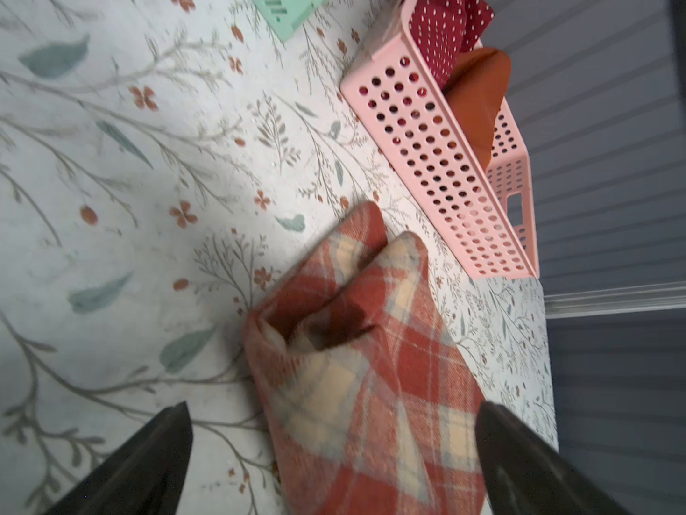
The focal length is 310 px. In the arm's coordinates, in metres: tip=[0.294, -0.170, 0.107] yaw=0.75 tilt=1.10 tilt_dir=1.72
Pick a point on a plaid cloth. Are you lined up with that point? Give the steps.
Plaid cloth: pixel (372, 396)
Going straight down, the gripper lands at: (190, 401)
Error right in the image ≈ 0.076 m
Error up in the image ≈ 0.001 m
Image right, in the arm's axes = (cos(yaw), sin(yaw)) = (cos(0.75), sin(0.75)) = (0.732, 0.682)
Image up, in the arm's axes = (-sin(yaw), cos(yaw)) = (-0.682, 0.732)
Move = error right * image right + error up * image up = 0.076 * (0.732, 0.682) + 0.001 * (-0.682, 0.732) = (0.055, 0.053) m
New position = tip + move = (0.294, -0.170) + (0.055, 0.053) = (0.349, -0.117) m
Length of the move = sqrt(0.055^2 + 0.053^2) = 0.076 m
Lined up (within 0.02 m)? 0.076 >= 0.02, so no
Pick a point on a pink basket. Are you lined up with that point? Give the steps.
Pink basket: pixel (391, 90)
Going straight down, the gripper lands at: (190, 401)
Error right in the image ≈ 0.124 m
Error up in the image ≈ 0.234 m
Image right, in the arm's axes = (cos(yaw), sin(yaw)) = (cos(0.75), sin(0.75)) = (0.732, 0.682)
Image up, in the arm's axes = (-sin(yaw), cos(yaw)) = (-0.682, 0.732)
Move = error right * image right + error up * image up = 0.124 * (0.732, 0.682) + 0.234 * (-0.682, 0.732) = (-0.069, 0.256) m
New position = tip + move = (0.294, -0.170) + (-0.069, 0.256) = (0.225, 0.086) m
Length of the move = sqrt((-0.069)^2 + 0.256^2) = 0.265 m
Lined up (within 0.02 m)? 0.265 >= 0.02, so no
